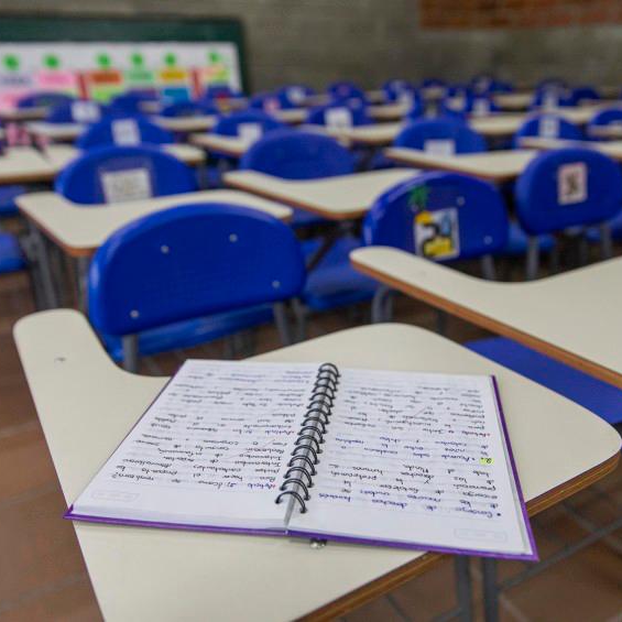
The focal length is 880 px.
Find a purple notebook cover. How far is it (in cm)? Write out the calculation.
Position in the image: (348, 541)
Edge pixels: (67, 517), (526, 511)
Size in pixels = √((526 - 67)² + (517 - 511)²) = 459 px
Physical size ≈ 33.1 cm
Depth = focal length · physical size / size in pixels = 880 · 33.1 / 459 = 63.5 cm
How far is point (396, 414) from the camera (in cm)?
72.8
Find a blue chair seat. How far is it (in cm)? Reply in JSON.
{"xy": [564, 381], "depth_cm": 110.6}
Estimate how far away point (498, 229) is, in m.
1.425
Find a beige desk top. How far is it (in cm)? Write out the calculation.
Position in the image: (117, 215)
Edge pixels: (26, 217), (288, 208)
Size in pixels = √((288 - 26)² + (217 - 208)²) = 262 px
Physical size ≈ 43.7 cm
Depth = focal length · physical size / size in pixels = 880 · 43.7 / 262 = 146.8 cm
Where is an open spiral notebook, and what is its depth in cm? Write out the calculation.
Position in the image: (320, 459)
Edge pixels: (116, 449), (515, 472)
Size in pixels = √((515 - 116)² + (472 - 449)²) = 400 px
Physical size ≈ 30.7 cm
Depth = focal length · physical size / size in pixels = 880 · 30.7 / 400 = 67.5 cm
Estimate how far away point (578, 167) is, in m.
1.670
